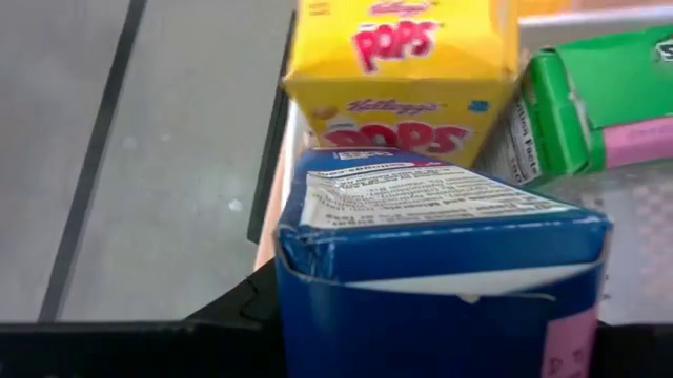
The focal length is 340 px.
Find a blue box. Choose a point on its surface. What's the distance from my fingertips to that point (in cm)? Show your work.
Where the fingertips would meet: at (371, 252), depth ~ 11.0 cm
Blue box: at (440, 264), depth ~ 4.8 cm
Forward = object depth - fingertip depth = 4.8 - 11.0 = -6.2 cm
Right of the fingertips ~ 0.4 cm
Down from the fingertips ~ -0.9 cm
Distance = sqrt(forward**2 + right**2 + down**2) = sqrt((-6.2)**2 + 0.4**2 + (-0.9)**2) = 6.3 cm
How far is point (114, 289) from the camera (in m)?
1.158
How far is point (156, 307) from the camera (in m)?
1.121
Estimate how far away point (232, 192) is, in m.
1.124
